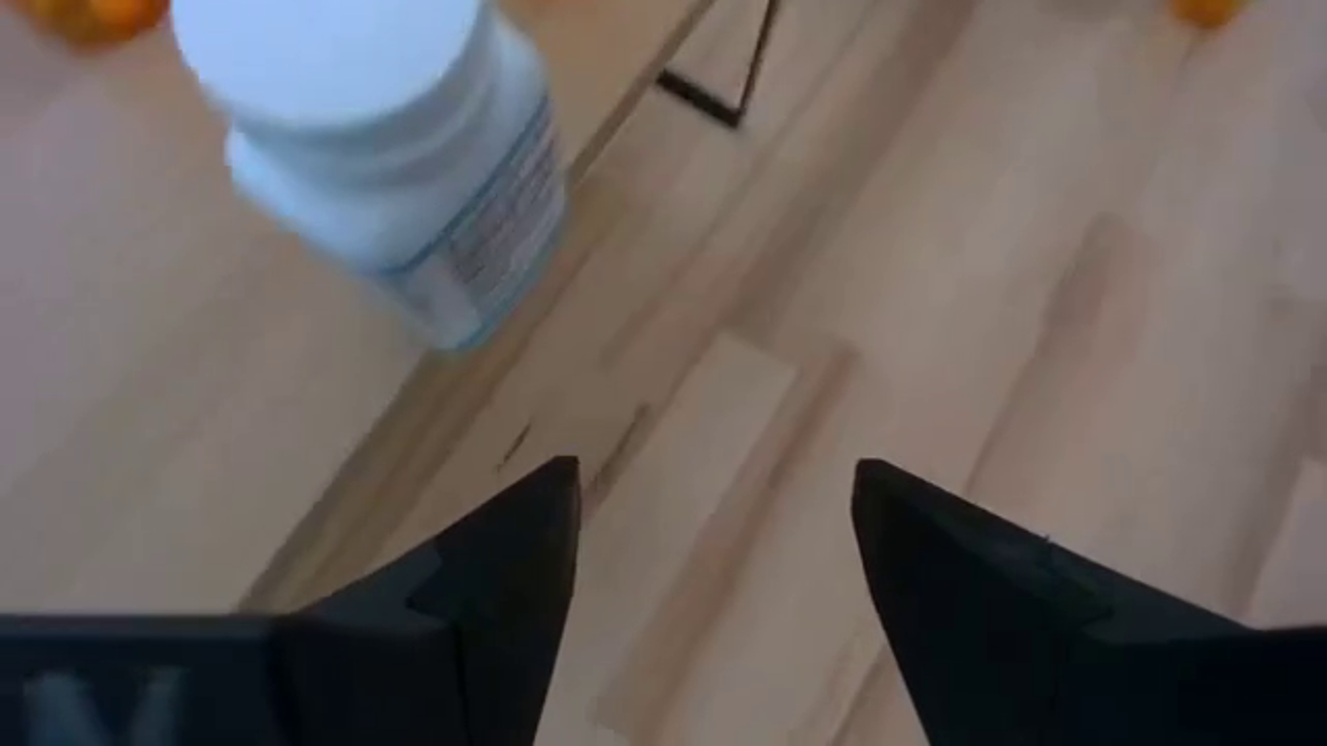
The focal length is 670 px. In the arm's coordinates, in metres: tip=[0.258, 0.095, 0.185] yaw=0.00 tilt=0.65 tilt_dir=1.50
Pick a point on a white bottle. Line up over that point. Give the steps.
White bottle: pixel (380, 94)
Where the gripper would land: (668, 554)
Gap right in the image ≈ -0.049 m
Gap up in the image ≈ 0.044 m
Image right, in the arm's axes = (cos(yaw), sin(yaw)) = (cos(0.00), sin(0.00)) = (1.000, 0.000)
Image up, in the arm's axes = (-sin(yaw), cos(yaw)) = (0.000, 1.000)
Move = gap right · image right + gap up · image up = -0.049 · (1.000, 0.000) + 0.044 · (0.000, 1.000) = (-0.049, 0.044) m
New position = tip + move = (0.258, 0.095) + (-0.049, 0.044) = (0.209, 0.139) m
Length of the move = √((-0.049)² + 0.044²) = 0.066 m
Lined up before the move (within 0.02 m)? 0.066 ≥ 0.02, so no
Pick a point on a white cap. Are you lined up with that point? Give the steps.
White cap: pixel (316, 65)
Where the gripper would land: (668, 554)
Gap right in the image ≈ -0.057 m
Gap up in the image ≈ 0.048 m
Image right, in the arm's axes = (cos(yaw), sin(yaw)) = (cos(0.00), sin(0.00)) = (1.000, 0.000)
Image up, in the arm's axes = (-sin(yaw), cos(yaw)) = (0.000, 1.000)
Move = gap right · image right + gap up · image up = -0.057 · (1.000, 0.000) + 0.048 · (0.000, 1.000) = (-0.057, 0.048) m
New position = tip + move = (0.258, 0.095) + (-0.057, 0.048) = (0.201, 0.143) m
Length of the move = √((-0.057)² + 0.048²) = 0.075 m
Lined up (within 0.02 m)? 0.075 ≥ 0.02, so no
